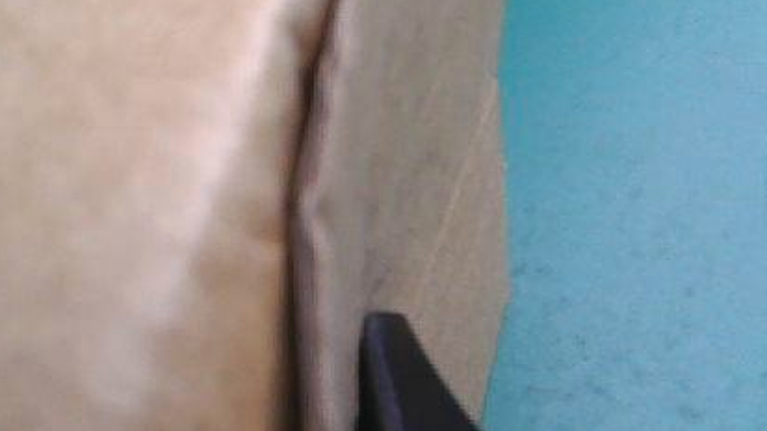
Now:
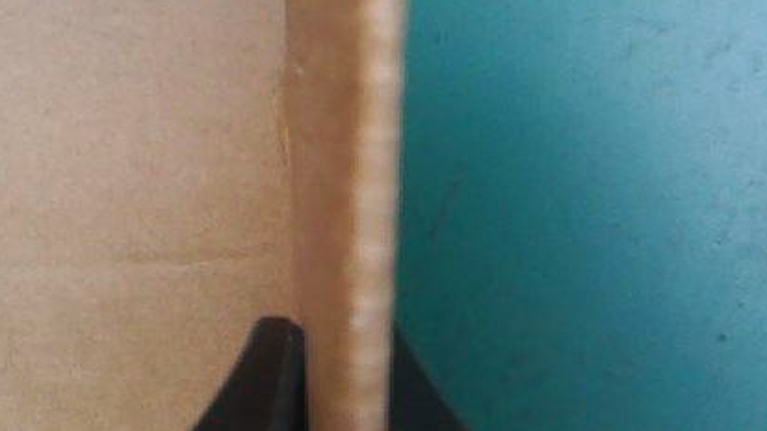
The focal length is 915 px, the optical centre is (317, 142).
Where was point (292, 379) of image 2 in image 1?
on the gripper
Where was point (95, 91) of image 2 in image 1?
out of view
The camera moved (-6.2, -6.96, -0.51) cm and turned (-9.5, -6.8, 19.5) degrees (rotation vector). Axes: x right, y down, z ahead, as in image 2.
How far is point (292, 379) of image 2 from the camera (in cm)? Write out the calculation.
In image 1: it moves with the camera, so can't triangulate
Depth: about 10.0 cm
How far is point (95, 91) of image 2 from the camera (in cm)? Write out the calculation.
In image 1: out of view, so can't triangulate
Depth: about 16.8 cm
